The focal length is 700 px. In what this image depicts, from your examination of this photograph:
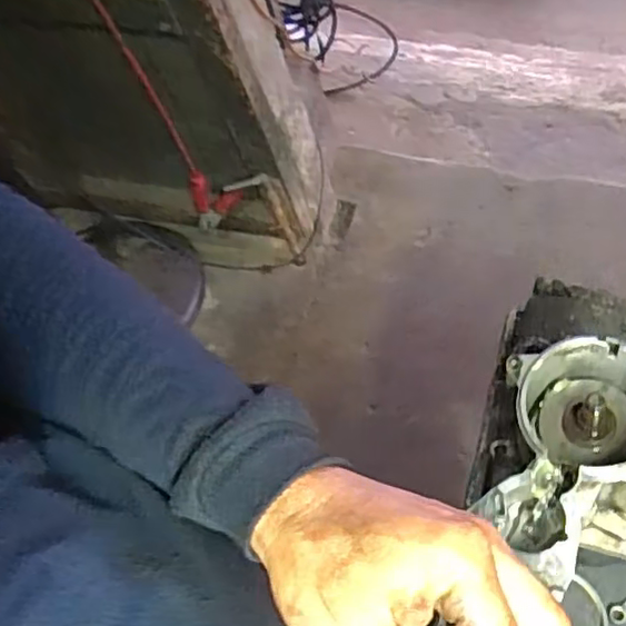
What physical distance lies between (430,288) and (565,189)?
0.366m

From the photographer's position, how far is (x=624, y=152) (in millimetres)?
1757

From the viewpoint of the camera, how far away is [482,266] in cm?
148.4

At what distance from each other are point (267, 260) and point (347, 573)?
4.353 ft

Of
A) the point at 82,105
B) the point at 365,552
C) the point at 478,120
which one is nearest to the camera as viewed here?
the point at 365,552

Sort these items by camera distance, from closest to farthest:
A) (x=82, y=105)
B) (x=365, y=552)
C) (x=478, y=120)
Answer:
(x=365, y=552) < (x=82, y=105) < (x=478, y=120)

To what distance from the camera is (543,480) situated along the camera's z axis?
36.3cm

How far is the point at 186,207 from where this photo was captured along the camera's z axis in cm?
155.8

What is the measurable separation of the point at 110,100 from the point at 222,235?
1.071 feet

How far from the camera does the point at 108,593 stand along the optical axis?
27.7cm

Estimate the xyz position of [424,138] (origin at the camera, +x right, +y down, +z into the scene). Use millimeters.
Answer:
(305, -445, 1887)

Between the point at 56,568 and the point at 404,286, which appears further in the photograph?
the point at 404,286

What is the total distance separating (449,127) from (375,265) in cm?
54.2

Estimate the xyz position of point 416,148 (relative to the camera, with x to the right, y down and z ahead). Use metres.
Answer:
(0.284, -0.418, 1.882)

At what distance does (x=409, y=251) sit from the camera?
1.522m

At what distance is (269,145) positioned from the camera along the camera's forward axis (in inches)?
52.37

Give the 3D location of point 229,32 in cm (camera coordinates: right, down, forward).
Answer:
(-10.0, -39.4, 114.7)

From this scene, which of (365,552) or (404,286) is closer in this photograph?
(365,552)

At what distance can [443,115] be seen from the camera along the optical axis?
188.4cm

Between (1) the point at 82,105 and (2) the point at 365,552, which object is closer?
(2) the point at 365,552

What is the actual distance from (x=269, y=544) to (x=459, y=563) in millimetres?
79

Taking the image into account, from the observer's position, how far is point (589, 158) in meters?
1.731

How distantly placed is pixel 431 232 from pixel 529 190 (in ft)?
0.772
